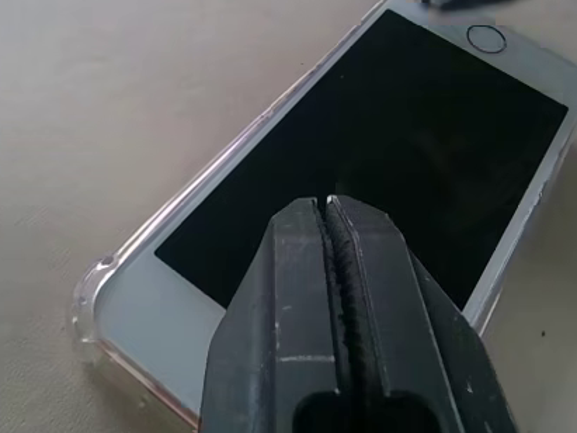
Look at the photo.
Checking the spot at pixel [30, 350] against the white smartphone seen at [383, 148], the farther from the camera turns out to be the white smartphone seen at [383, 148].
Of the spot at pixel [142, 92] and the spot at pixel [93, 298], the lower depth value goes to the spot at pixel [93, 298].
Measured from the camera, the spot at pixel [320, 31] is fifteen centimetres away.
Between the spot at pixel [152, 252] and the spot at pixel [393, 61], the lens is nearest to the spot at pixel [152, 252].
